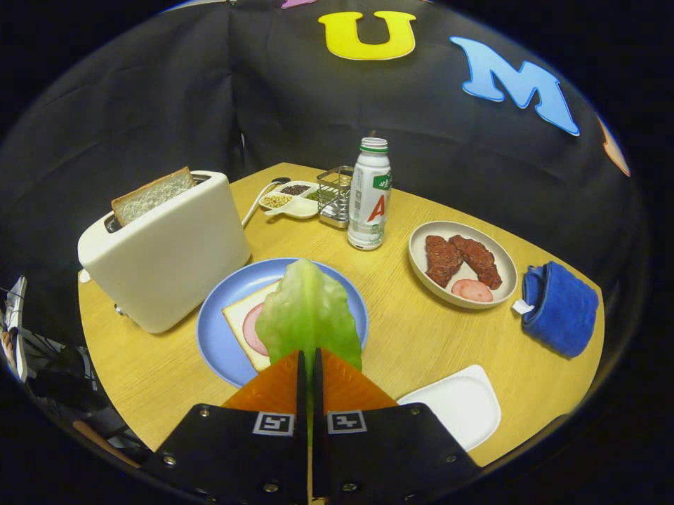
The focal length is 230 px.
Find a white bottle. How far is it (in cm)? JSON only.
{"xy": [368, 197], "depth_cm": 31.4}
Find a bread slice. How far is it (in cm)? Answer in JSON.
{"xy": [239, 324], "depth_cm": 25.7}
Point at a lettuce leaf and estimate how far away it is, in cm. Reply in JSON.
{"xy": [309, 312], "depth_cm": 14.8}
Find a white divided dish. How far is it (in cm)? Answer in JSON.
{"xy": [291, 198], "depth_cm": 51.4}
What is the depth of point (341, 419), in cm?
6.3
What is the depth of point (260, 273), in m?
0.323
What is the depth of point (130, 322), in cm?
27.5
